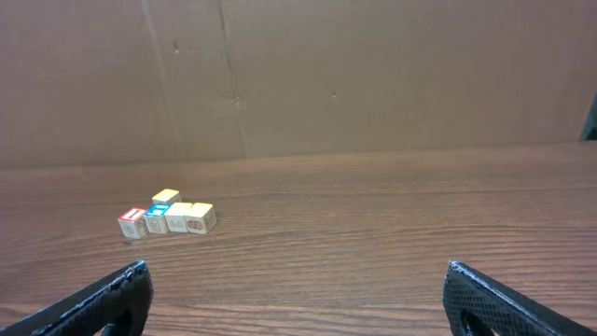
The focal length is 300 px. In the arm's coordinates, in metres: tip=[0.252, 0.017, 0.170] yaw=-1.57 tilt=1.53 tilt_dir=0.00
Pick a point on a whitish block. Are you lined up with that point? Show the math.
Whitish block: at (131, 220)
Where the gripper would land if it went straight down: below the image
Error right in the image ≈ -0.240 m
Error up in the image ≈ 0.266 m
Image right, in the arm's axes = (cos(yaw), sin(yaw)) = (cos(-1.57), sin(-1.57)) = (0.001, -1.000)
Image up, in the arm's axes = (-sin(yaw), cos(yaw)) = (1.000, 0.001)
Move = error right * image right + error up * image up = -0.240 * (0.001, -1.000) + 0.266 * (1.000, 0.001) = (0.266, 0.240) m
Target = tip + move = (0.252, 0.017) + (0.266, 0.240) = (0.518, 0.257) m
Distance to move = sqrt(0.266^2 + 0.240^2) = 0.358 m
Lined up (within 0.02 m)? 0.358 >= 0.02, so no
